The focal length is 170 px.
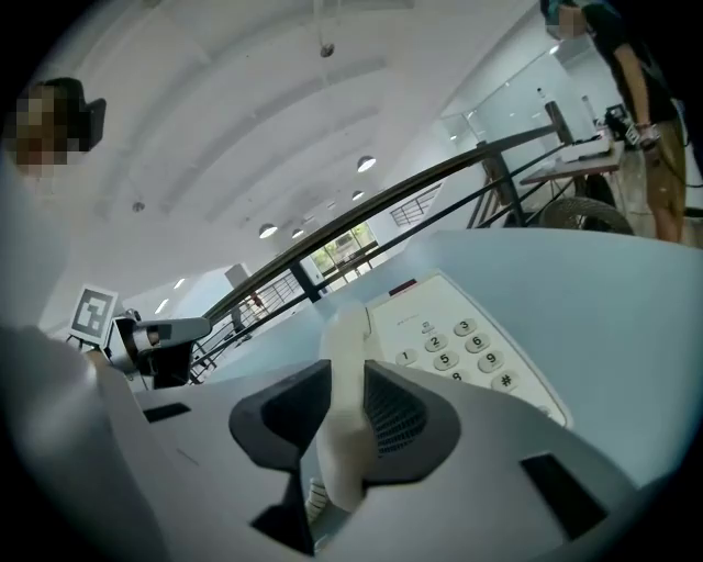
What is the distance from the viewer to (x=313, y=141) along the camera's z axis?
3416 millimetres

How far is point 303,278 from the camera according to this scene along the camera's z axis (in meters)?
0.819

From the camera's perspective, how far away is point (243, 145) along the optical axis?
241.9 cm

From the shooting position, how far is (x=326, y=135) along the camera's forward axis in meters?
3.445

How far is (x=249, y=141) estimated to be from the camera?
2.432 m

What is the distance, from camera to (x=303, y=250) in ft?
2.569

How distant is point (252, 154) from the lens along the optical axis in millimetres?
2762

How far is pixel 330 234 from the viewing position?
2.534 feet

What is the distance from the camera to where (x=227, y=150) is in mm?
2295
